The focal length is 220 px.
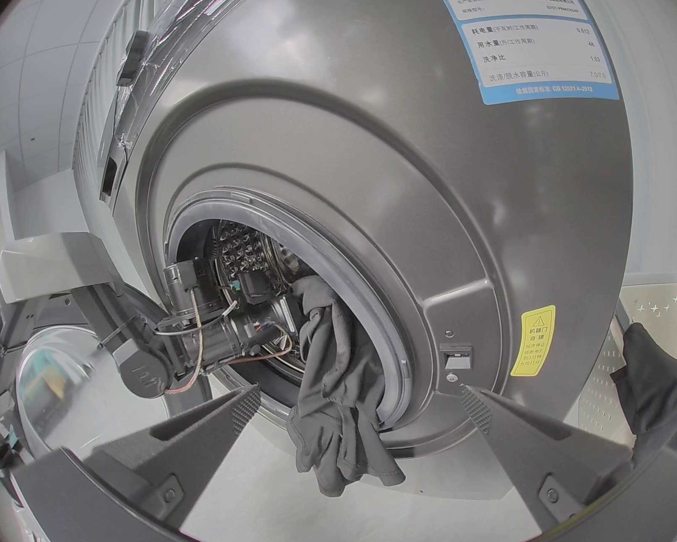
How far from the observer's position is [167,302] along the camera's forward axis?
0.312 m

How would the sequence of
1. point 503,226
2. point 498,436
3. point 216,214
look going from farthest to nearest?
1. point 216,214
2. point 503,226
3. point 498,436

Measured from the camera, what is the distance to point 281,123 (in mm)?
105

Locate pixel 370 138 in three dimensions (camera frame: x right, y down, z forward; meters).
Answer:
(0.013, -0.060, 0.089)

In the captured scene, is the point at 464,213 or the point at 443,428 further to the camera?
the point at 443,428

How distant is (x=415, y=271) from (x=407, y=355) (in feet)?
0.201

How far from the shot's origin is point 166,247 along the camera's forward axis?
0.217 m

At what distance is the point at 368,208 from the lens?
0.109m

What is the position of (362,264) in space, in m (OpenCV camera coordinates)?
(0.014, -0.004, 0.126)

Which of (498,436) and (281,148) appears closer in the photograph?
(498,436)

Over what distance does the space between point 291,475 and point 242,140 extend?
2.319ft

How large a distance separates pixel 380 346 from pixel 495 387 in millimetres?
89

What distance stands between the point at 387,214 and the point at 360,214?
0.59 inches

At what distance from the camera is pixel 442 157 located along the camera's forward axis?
77 millimetres

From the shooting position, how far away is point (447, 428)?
0.165 metres

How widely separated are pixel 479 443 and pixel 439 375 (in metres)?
0.116

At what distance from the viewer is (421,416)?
172mm

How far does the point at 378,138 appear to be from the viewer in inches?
3.43

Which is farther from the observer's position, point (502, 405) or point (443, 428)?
point (443, 428)

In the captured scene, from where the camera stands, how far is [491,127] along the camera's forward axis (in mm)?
63

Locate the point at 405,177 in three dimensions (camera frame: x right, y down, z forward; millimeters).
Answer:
(29, -43, 91)

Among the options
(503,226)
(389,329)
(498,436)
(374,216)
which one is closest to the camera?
(498,436)

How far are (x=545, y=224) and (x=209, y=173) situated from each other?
0.210 meters
